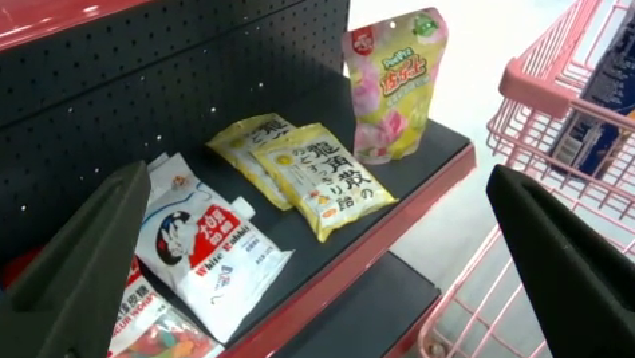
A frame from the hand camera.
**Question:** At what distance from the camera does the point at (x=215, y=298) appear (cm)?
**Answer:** 47.3 centimeters.

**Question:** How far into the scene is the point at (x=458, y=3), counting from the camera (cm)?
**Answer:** 259.3 centimeters.

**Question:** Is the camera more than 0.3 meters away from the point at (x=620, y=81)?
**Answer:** Yes.

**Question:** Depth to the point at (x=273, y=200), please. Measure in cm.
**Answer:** 60.1 centimeters.

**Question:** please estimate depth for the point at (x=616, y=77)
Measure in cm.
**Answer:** 47.0 centimeters.

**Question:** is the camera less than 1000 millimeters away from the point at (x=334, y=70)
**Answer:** Yes.

